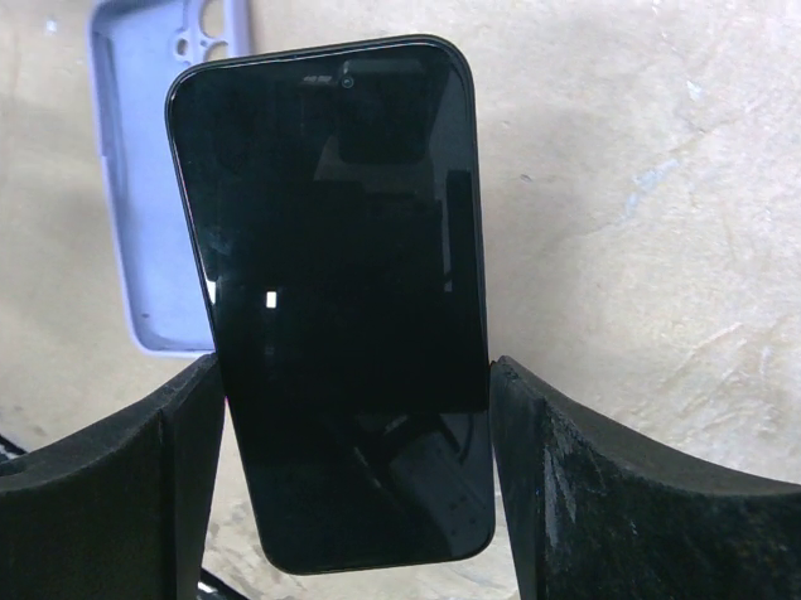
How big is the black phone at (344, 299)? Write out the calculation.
Physical span ≈ 14.2 cm
Opposite edges: (313, 49), (377, 566)
Span in pixels = √((377 - 313)² + (566 - 49)²) = 521 px
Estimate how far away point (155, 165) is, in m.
0.24
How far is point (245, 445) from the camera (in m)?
0.15
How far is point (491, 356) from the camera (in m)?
0.20
